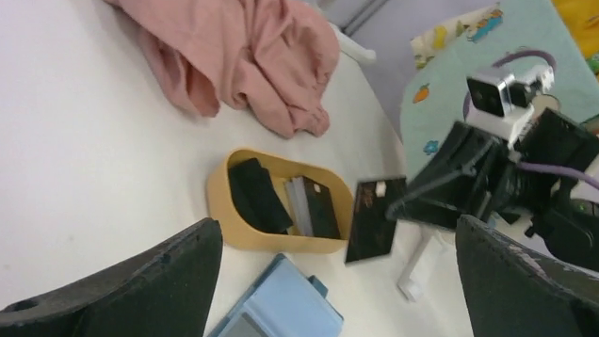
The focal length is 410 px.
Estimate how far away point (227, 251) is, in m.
0.391
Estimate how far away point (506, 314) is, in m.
0.102
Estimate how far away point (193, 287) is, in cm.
11.8
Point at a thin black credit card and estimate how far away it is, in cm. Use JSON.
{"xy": [370, 240], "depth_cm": 36.9}
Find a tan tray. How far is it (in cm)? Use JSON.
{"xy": [243, 235], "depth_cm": 38.0}
